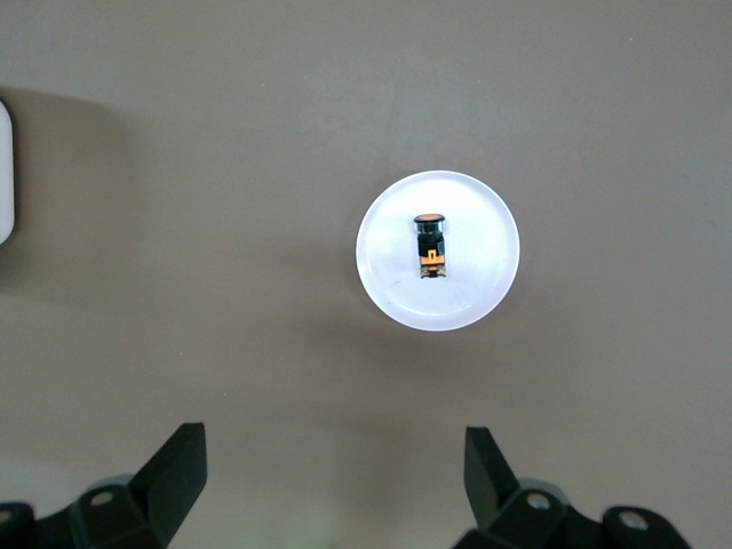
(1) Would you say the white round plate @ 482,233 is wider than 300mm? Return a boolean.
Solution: false
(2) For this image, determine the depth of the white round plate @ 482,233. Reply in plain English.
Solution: It's 509mm away.
